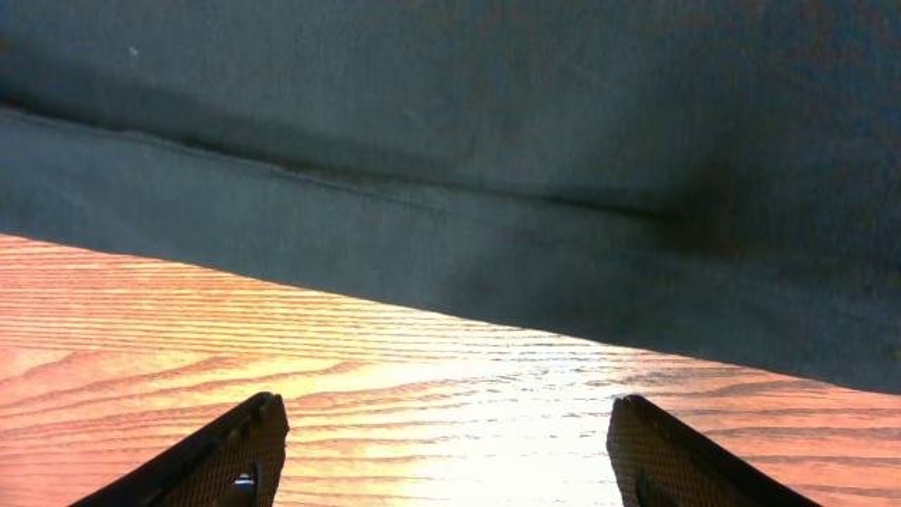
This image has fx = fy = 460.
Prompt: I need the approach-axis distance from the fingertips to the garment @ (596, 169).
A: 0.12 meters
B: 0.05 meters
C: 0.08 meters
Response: C

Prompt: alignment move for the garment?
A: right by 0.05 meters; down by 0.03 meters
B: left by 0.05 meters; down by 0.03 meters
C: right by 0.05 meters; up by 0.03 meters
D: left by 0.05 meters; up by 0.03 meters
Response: C

